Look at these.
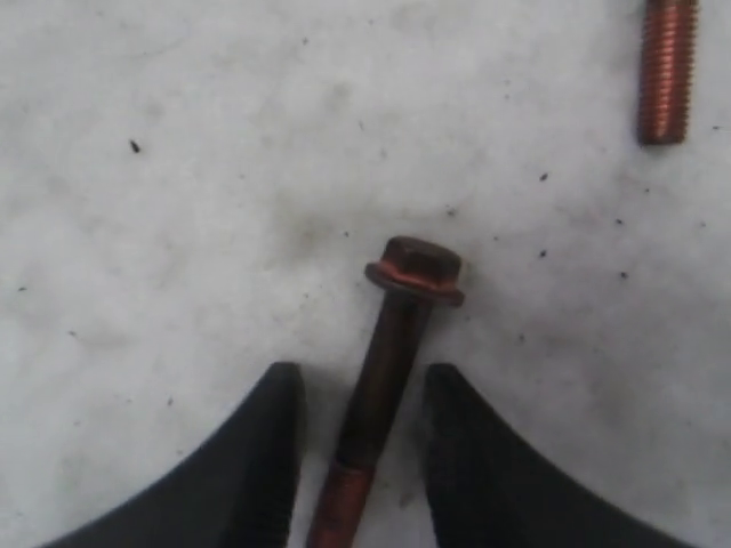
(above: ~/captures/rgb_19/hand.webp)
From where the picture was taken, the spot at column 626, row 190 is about 0.119 meters away.
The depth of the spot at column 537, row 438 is 0.125 meters.
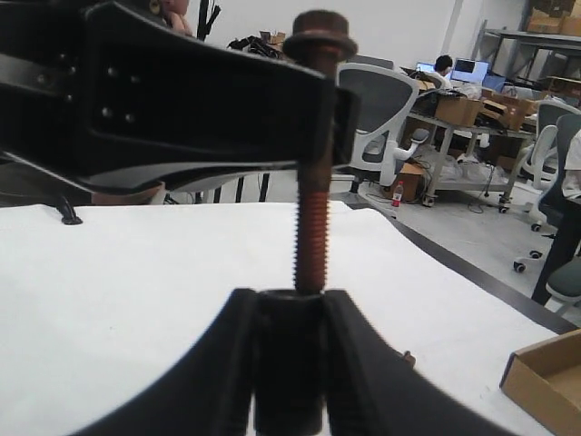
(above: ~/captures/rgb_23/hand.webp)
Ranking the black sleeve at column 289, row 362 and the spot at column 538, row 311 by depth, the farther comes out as the spot at column 538, row 311.
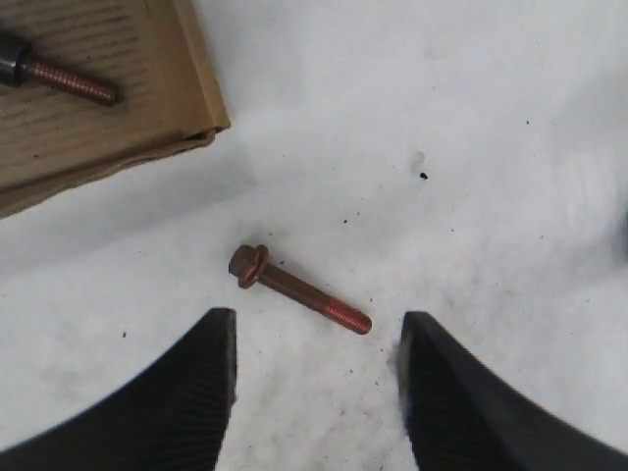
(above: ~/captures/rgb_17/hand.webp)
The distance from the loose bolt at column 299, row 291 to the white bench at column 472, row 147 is 0.116 meters.
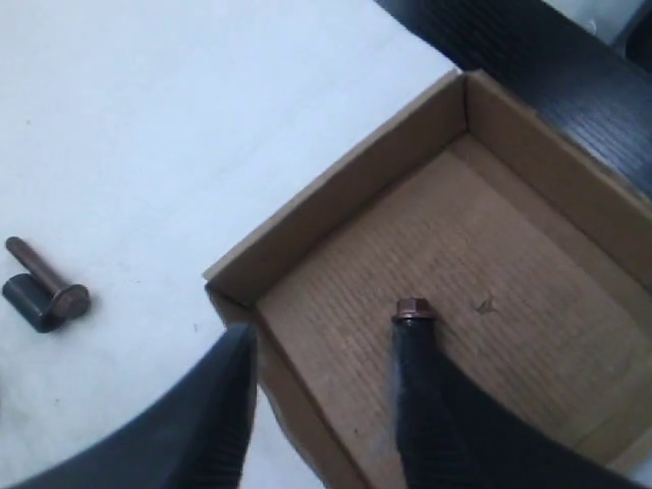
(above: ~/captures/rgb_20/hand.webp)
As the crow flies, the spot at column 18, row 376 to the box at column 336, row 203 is 0.206 meters.
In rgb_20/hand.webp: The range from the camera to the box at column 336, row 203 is 0.248 meters.
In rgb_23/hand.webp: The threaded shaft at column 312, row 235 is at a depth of 0.112 meters.
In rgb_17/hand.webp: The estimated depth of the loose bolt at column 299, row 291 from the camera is 0.216 meters.
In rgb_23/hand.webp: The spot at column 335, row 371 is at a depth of 0.095 meters.
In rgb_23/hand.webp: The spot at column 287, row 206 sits 0.794 meters from the camera.
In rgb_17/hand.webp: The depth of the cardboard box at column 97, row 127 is 0.190 meters.
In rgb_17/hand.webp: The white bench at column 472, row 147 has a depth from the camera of 0.250 meters.
